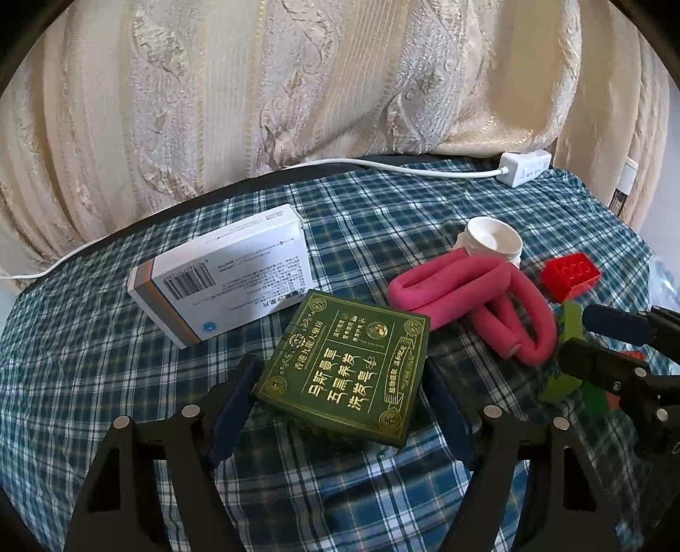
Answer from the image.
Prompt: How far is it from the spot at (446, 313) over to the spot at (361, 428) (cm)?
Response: 8.0cm

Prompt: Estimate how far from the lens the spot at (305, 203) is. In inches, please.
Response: 10.3in

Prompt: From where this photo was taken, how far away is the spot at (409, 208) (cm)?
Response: 24.5cm

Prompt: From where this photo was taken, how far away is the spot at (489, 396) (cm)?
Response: 11.8cm

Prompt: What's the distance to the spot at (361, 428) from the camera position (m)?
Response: 0.087m

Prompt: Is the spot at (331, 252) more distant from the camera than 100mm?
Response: yep

